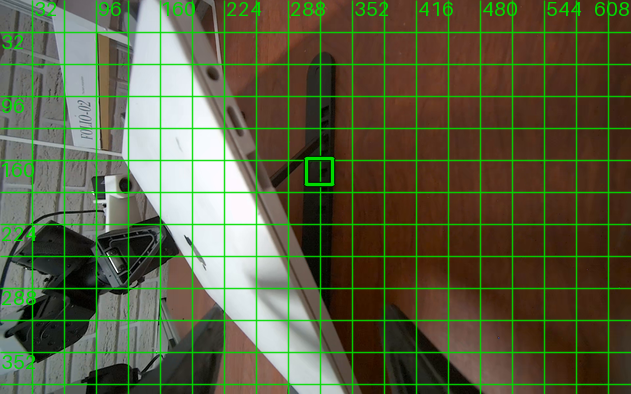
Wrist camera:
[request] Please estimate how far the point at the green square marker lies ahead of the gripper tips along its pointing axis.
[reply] 4.3in.
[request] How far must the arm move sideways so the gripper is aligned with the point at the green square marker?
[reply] Right by 0.4in.
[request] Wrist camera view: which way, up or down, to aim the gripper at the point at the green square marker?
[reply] Up.
